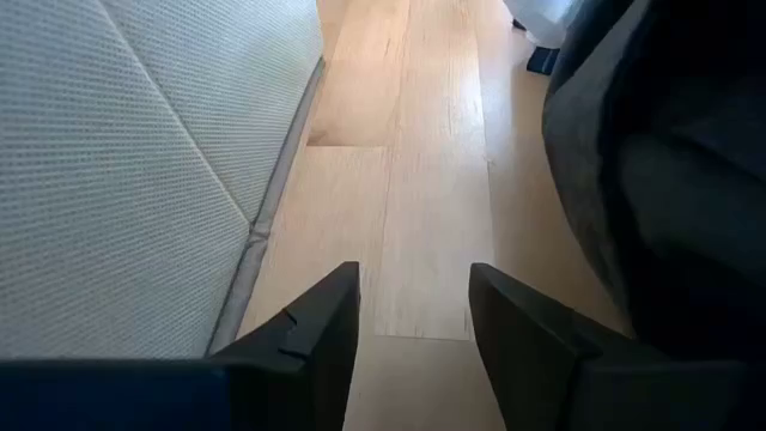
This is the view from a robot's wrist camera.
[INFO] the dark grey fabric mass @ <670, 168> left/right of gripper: right
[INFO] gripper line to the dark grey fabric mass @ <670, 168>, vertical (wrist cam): 38mm up
